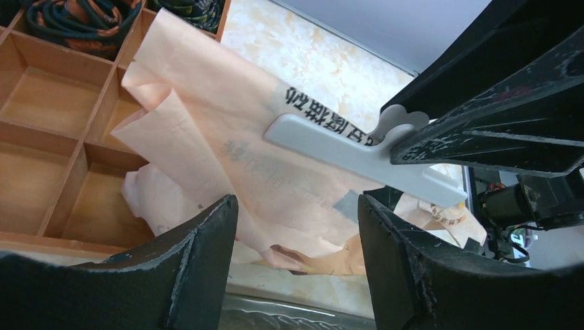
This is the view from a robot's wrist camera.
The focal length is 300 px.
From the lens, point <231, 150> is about 143 mm away.
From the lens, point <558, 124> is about 126 mm away.
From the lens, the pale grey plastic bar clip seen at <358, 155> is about 154 mm away.
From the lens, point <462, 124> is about 129 mm away.
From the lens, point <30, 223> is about 249 mm away.
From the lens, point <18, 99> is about 280 mm away.
